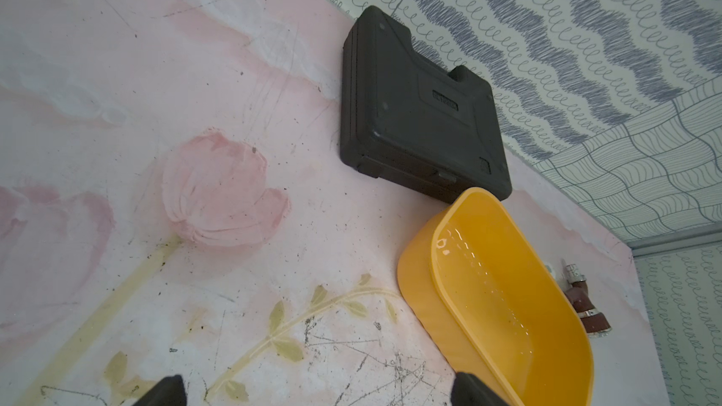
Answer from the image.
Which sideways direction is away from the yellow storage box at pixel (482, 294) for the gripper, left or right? left
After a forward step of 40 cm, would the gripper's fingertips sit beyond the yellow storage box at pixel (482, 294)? yes
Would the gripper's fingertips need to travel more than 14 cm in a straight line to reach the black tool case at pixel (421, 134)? yes
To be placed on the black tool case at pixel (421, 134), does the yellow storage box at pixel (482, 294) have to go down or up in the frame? up
